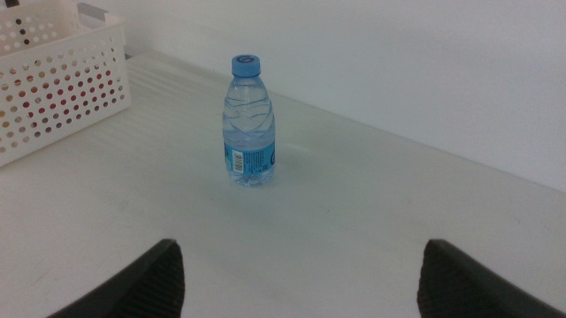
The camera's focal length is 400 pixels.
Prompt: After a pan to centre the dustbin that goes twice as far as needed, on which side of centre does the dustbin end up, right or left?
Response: Right

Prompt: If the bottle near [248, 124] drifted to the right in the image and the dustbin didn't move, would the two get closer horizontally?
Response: No

